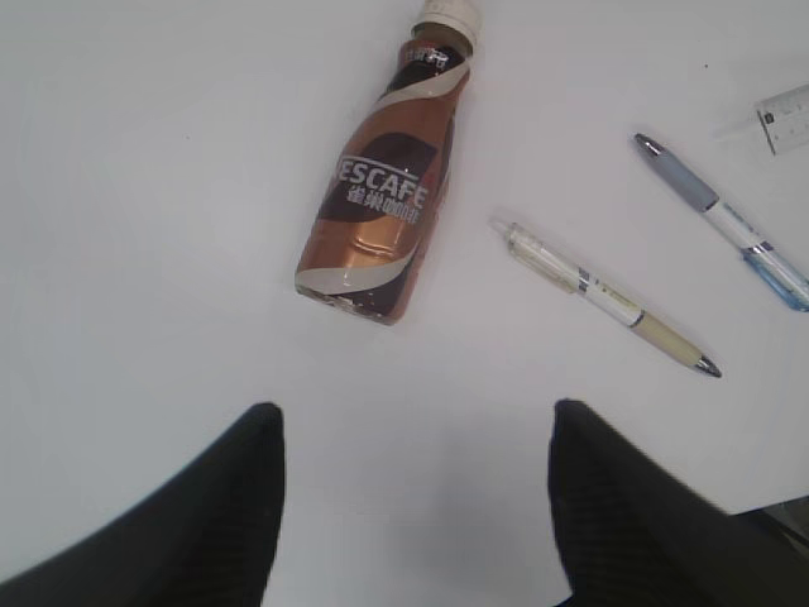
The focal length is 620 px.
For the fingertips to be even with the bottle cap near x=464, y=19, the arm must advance 239mm.
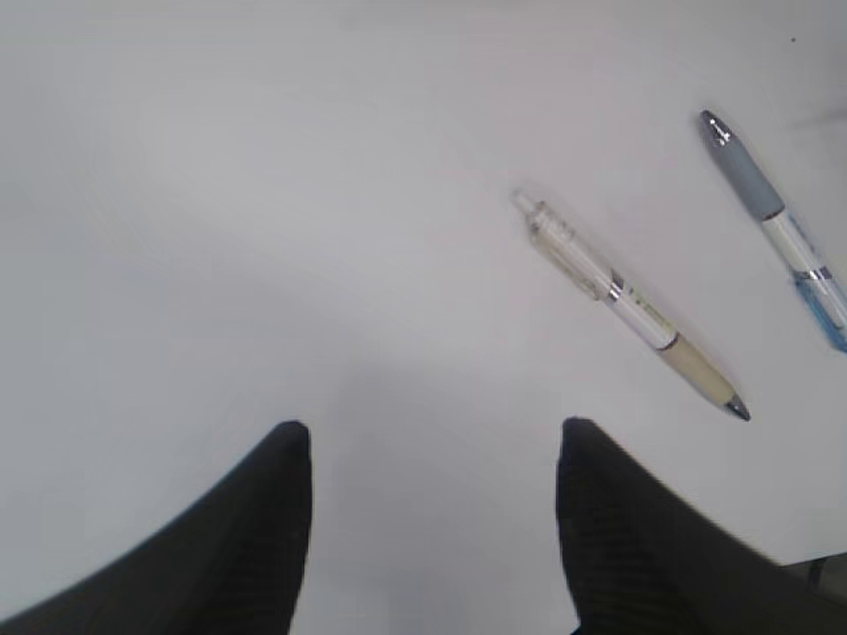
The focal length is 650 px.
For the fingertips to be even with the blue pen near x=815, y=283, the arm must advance 184mm.
